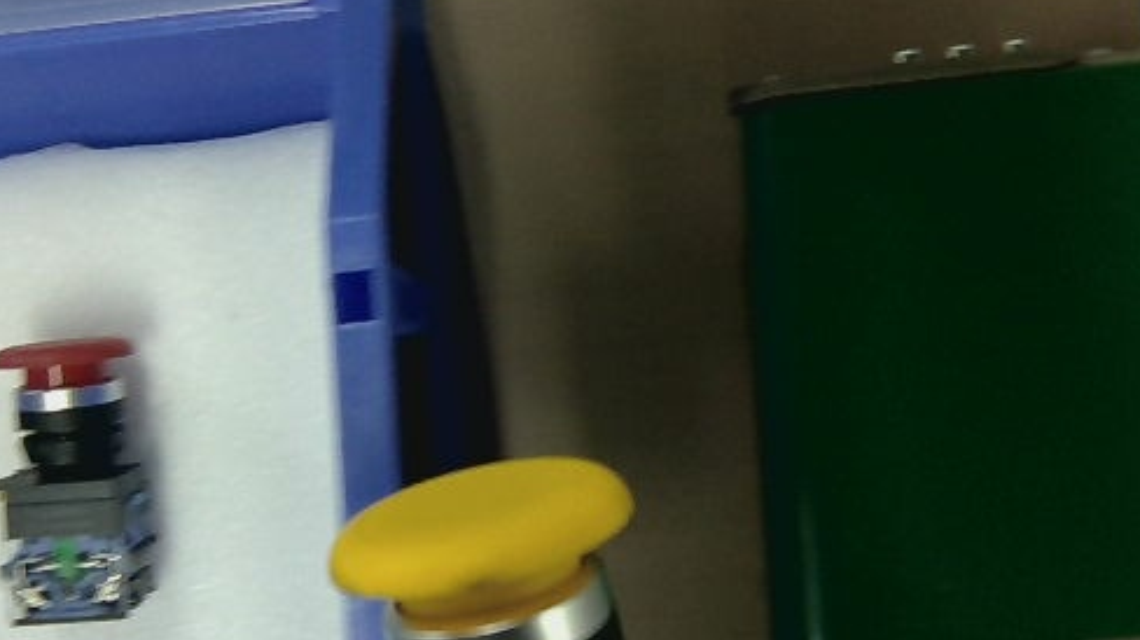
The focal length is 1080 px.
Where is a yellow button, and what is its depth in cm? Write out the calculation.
Pixel: (484, 543)
Edge pixels: (332, 571), (630, 515)
Size in pixels = √((630 − 332)² + (571 − 515)²) = 303 px
Actual size ≈ 4.1 cm
Depth = focal length × actual size ÷ size in pixels = 1080 × 4.1 ÷ 303 = 14.6 cm
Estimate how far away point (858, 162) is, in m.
0.281
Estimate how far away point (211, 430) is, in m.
0.330
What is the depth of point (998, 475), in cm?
28.5
